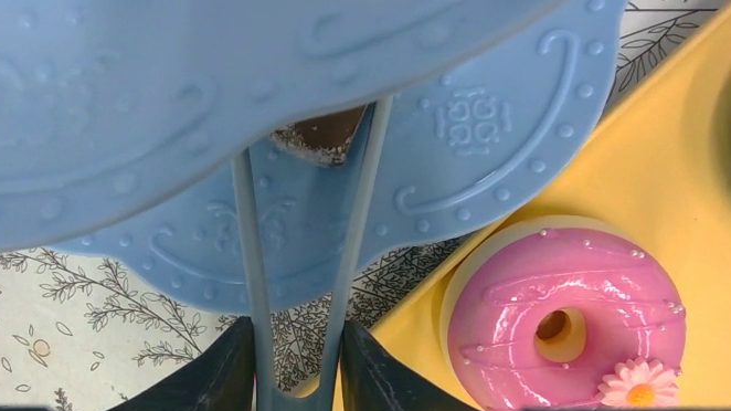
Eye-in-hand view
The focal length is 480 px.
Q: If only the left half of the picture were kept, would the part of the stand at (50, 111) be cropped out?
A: No.
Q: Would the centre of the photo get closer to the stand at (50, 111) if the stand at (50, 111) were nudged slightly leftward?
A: No.
